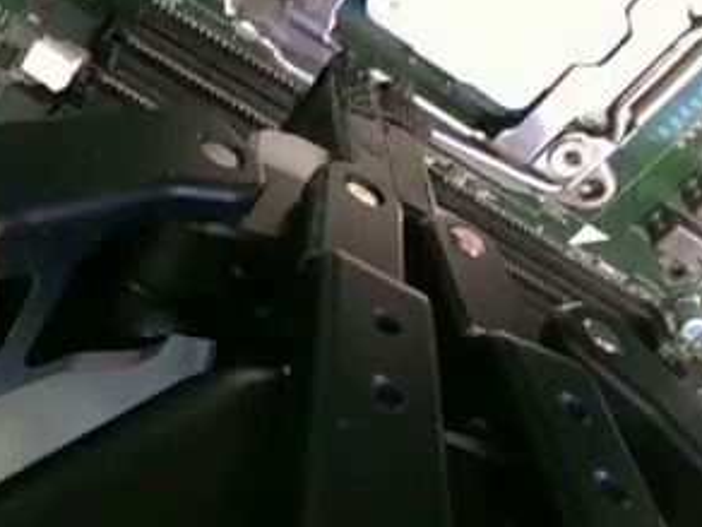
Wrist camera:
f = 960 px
Query: dist the surface at (x=366, y=280) to the surface at (x=138, y=318)? (Unit: cm) Reply in plain English.
Result: Close to 2.7 centimetres.
Query: If I'm looking through this camera, how far away is the surface at (x=51, y=275)? (Unit: cm) Reply in plain English.
Result: 9.2 centimetres.
Query: Along the optical axis, what's the offset from the surface at (x=643, y=412) to the surface at (x=681, y=3)? (Unit: cm) Reply in plain English.
Result: 6.0 centimetres more distance.
Query: Quick one: depth of the surface at (x=566, y=369)? (Unit: cm) Reply in plain English.
Result: Somewhere near 10.1 centimetres.
Query: What is the depth value of the surface at (x=659, y=489)? (Unit: cm) Reply in plain English.
Result: The surface at (x=659, y=489) sits about 10.6 centimetres away.
Query: How far off is the surface at (x=138, y=318) from whoever took this picture? (Unit: cm) Reply in plain English.
Result: Somewhere near 10.6 centimetres.
